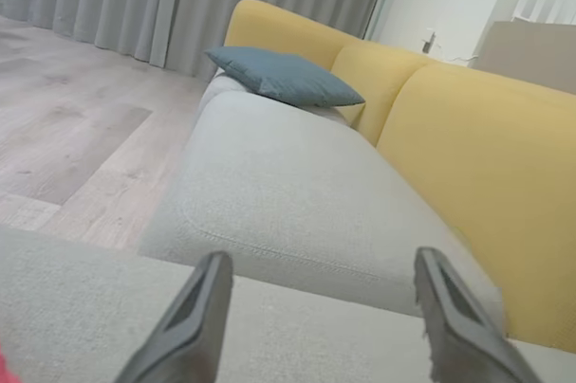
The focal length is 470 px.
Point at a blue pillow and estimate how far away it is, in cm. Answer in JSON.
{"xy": [275, 74], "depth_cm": 164.8}
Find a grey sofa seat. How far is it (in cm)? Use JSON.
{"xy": [288, 195], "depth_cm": 73.4}
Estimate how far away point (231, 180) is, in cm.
73.5
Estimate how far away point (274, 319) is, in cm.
39.9
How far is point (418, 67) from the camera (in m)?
1.64
